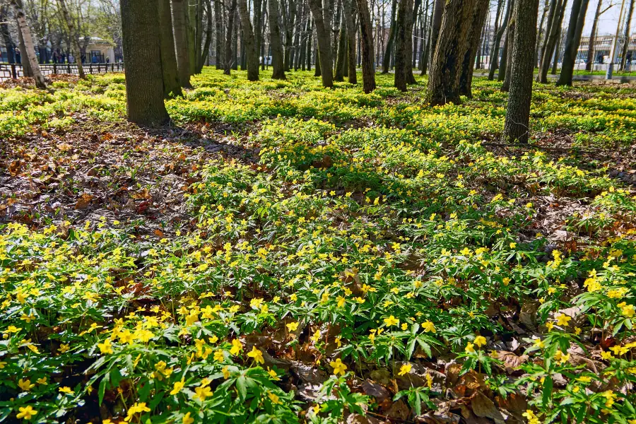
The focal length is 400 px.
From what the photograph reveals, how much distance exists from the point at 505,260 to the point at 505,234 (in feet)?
1.75

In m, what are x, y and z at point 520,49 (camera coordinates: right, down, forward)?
(3.39, -2.72, 6.69)

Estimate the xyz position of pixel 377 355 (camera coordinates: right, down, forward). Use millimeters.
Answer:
(348, 849, 2355)

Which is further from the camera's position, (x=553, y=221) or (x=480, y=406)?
(x=553, y=221)

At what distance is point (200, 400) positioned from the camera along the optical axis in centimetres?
177

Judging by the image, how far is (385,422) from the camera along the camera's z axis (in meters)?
2.17

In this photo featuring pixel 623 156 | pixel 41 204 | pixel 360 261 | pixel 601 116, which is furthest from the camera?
pixel 601 116

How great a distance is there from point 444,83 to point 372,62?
418cm

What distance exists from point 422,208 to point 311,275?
1976 mm

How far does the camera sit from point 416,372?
99.1 inches

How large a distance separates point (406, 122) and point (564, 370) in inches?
288

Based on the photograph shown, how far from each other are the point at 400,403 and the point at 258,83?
17.0 metres

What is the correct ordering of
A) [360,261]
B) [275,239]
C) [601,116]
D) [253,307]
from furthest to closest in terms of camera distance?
1. [601,116]
2. [275,239]
3. [360,261]
4. [253,307]

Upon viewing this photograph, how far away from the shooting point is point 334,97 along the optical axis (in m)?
12.2

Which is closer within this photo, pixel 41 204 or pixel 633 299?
pixel 633 299

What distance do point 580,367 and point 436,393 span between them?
2.50 feet

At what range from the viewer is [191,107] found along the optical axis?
9844 mm

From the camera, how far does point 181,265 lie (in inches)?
127

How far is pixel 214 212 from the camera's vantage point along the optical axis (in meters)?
4.52

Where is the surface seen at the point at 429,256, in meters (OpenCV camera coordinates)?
(0.99, 0.40, 3.56)

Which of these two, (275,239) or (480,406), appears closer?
(480,406)

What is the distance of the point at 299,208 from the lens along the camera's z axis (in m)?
4.50

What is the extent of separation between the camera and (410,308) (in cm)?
275
